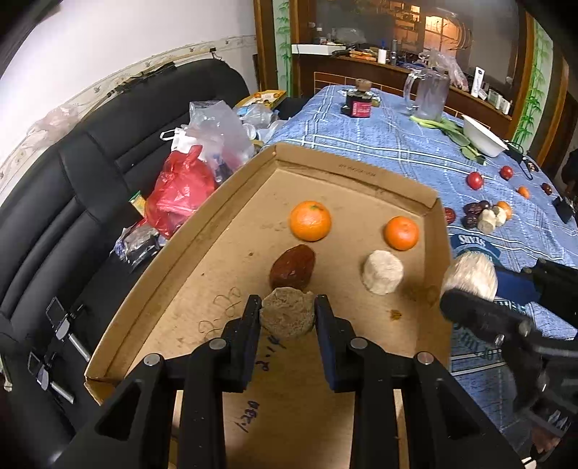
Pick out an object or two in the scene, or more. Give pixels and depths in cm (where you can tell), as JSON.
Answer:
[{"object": "black sofa", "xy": [90, 180]}, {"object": "white bowl", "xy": [482, 135]}, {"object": "glass pitcher", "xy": [430, 96]}, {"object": "shallow cardboard tray", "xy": [181, 289], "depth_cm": 16.6}, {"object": "white chunk", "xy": [470, 274], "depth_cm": 8.3}, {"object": "dark jar", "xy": [359, 103], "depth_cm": 38.1}]

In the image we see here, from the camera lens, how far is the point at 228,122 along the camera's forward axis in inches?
24.21

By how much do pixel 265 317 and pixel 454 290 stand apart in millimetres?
95

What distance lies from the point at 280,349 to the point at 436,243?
172 mm

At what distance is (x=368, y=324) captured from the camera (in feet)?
0.50

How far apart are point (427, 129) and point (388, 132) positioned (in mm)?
200

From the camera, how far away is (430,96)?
1.196 ft

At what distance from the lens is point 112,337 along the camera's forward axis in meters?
0.10

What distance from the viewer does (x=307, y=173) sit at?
25.9 cm

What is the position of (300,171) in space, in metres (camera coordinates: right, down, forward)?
(0.014, -0.087, 0.262)

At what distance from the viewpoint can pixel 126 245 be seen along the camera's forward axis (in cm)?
61.2

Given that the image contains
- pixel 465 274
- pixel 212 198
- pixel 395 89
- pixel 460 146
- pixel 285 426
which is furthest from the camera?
pixel 395 89

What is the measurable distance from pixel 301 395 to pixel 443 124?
63.8cm

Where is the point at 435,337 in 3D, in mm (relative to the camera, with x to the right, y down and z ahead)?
(106, 68, 124)

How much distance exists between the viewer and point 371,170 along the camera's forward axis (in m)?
0.23

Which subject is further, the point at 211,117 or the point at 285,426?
the point at 211,117

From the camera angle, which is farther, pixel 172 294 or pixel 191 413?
pixel 172 294

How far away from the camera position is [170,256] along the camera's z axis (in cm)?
15.2
